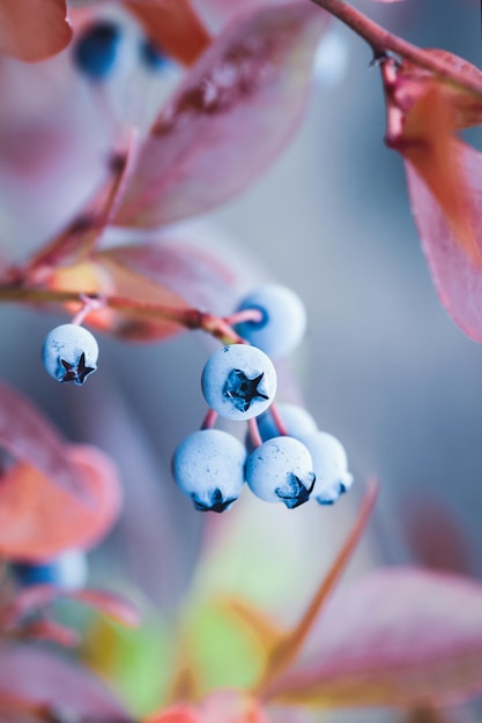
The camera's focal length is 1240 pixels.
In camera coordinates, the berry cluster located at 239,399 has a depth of 6.1 in.
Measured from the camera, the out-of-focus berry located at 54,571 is 9.3 in away.
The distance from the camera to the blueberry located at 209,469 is 6.4 in.
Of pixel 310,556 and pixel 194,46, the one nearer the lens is pixel 194,46.
